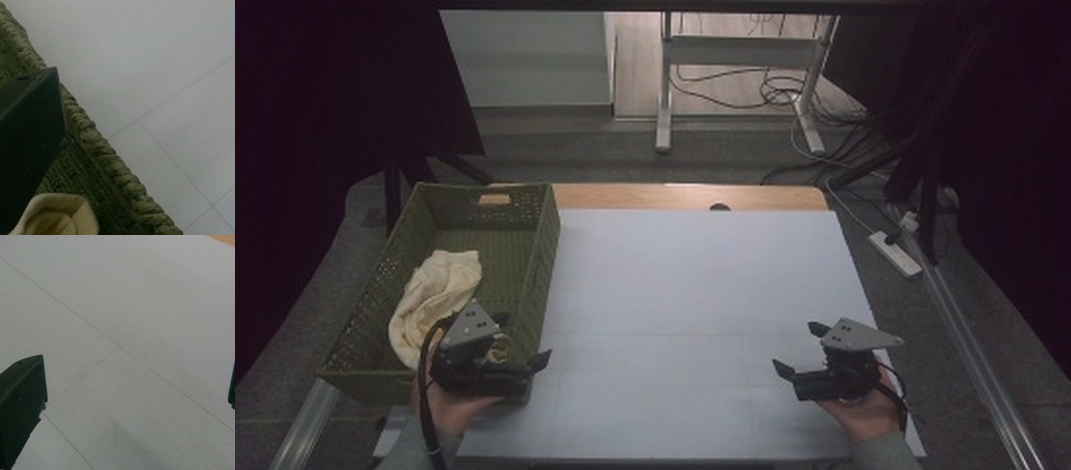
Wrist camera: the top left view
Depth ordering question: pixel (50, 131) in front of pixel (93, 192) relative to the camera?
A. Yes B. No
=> A
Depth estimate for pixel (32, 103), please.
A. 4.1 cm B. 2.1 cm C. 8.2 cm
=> C
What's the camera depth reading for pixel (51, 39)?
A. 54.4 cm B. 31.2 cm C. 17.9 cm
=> B
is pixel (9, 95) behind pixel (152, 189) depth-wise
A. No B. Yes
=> A
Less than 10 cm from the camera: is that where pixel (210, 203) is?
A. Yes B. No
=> B
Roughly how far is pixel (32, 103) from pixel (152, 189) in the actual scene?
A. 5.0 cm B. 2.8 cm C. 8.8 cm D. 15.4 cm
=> D
